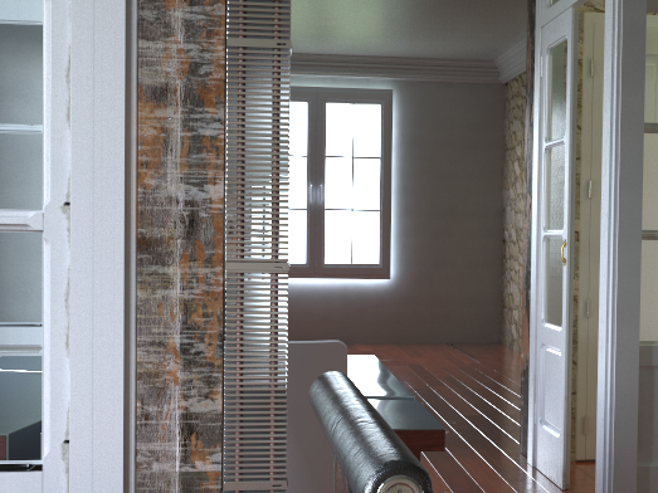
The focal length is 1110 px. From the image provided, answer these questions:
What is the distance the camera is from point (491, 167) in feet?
38.9

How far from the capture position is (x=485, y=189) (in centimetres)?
1186

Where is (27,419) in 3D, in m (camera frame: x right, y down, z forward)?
(-0.54, 0.31, 2.05)

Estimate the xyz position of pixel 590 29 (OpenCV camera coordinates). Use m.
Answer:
(1.32, -1.10, 5.56)

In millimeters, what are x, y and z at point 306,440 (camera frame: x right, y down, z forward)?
(-49, 426, 2443)

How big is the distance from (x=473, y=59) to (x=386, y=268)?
2372 millimetres

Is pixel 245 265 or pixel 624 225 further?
pixel 624 225

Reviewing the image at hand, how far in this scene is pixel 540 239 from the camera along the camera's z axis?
5.42 meters

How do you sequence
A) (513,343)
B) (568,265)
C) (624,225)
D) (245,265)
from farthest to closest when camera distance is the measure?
(513,343), (568,265), (624,225), (245,265)

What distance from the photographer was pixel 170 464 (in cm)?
203

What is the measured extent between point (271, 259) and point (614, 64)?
271cm

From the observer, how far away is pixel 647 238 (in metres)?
4.42

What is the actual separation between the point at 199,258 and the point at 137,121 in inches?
10.7

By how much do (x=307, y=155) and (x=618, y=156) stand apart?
745cm

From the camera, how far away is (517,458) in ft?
18.7

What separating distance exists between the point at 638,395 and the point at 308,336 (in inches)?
294

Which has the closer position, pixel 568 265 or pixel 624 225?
pixel 624 225

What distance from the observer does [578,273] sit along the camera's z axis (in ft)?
18.4

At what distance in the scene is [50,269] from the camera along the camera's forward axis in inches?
80.1

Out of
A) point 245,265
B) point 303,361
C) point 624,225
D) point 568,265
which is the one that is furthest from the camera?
point 568,265

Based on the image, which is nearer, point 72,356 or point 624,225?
point 72,356

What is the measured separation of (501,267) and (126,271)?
10080mm

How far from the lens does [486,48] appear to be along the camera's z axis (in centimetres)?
1094
